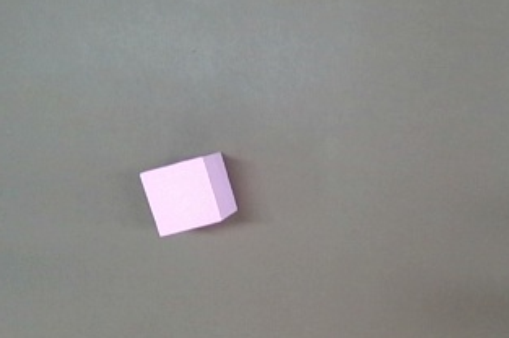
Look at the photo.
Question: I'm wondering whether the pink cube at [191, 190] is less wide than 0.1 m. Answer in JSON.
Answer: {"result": true}

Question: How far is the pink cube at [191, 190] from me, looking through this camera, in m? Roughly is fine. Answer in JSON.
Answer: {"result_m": 0.56}

